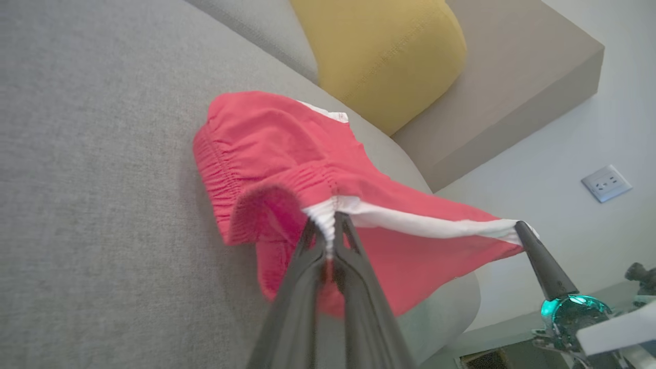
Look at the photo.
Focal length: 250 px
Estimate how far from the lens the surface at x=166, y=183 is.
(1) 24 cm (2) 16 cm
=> (2)
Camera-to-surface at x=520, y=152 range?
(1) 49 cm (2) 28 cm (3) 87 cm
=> (3)
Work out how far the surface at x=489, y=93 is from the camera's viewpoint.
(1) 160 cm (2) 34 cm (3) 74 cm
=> (3)
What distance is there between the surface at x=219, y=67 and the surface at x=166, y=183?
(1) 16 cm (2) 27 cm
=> (1)
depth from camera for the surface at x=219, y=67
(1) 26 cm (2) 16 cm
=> (1)
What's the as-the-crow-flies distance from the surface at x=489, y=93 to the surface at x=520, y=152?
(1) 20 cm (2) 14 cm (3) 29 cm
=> (3)
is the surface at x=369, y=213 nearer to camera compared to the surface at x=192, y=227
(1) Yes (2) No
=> (1)
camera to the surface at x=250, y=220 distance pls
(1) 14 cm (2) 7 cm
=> (1)
